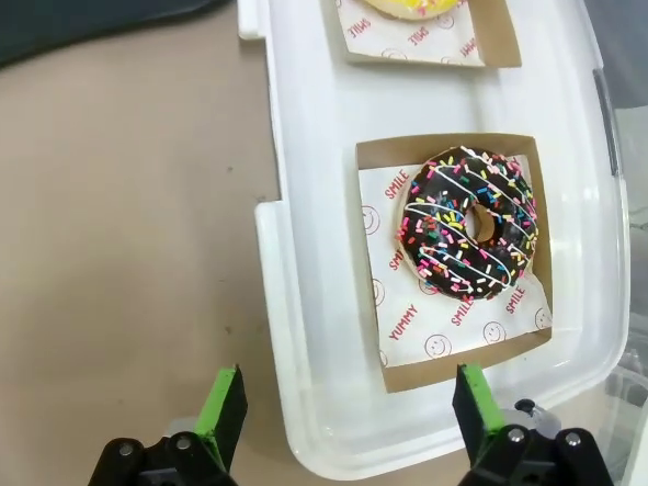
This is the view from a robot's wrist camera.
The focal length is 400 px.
Depth reading at point (219, 18)? Report lengths in millimeters.
=> 225 mm
Please determine how far apart point (292, 222) and point (511, 334) are. Report lengths in millimeters.
=> 170 mm
What's the distance from my viewpoint to point (99, 125)? Report lengths in millimeters.
=> 213 mm
How far into the scene is point (48, 67), counting from the camera? Report lengths in millimeters.
=> 202 mm
